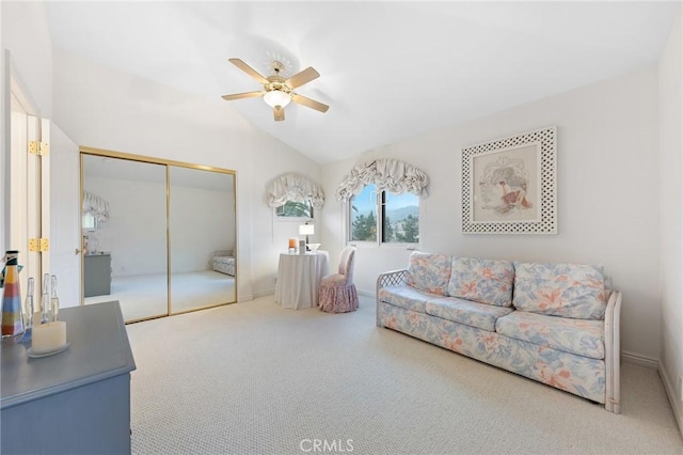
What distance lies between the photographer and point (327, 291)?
159 inches

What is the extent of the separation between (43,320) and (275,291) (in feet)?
11.5

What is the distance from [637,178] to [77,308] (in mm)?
4267

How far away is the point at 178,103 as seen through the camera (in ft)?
13.2

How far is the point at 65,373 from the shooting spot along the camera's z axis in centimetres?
90

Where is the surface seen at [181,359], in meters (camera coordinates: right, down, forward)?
(-1.46, 1.20, 2.61)

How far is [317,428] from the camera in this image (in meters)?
1.71

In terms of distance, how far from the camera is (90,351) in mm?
1071

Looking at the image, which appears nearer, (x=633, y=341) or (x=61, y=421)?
(x=61, y=421)

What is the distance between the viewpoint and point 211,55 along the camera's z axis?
10.8 feet

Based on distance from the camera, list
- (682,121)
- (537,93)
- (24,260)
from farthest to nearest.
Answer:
(537,93), (24,260), (682,121)

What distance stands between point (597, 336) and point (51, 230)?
431cm

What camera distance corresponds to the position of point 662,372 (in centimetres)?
222

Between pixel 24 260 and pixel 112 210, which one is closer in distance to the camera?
pixel 24 260

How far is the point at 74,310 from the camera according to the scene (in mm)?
1639

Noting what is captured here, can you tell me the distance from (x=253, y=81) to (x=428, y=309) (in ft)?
11.1

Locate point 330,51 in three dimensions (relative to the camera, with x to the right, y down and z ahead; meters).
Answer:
(-0.11, -1.78, 2.89)

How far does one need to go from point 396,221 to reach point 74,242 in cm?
391

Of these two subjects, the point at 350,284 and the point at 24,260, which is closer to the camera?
the point at 24,260

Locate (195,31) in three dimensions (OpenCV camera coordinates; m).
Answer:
(-1.52, -2.05, 2.98)

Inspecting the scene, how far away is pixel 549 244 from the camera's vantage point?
115 inches

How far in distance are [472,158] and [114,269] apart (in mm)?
4675

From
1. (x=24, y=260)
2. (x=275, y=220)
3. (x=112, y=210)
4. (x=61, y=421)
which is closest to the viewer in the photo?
(x=61, y=421)
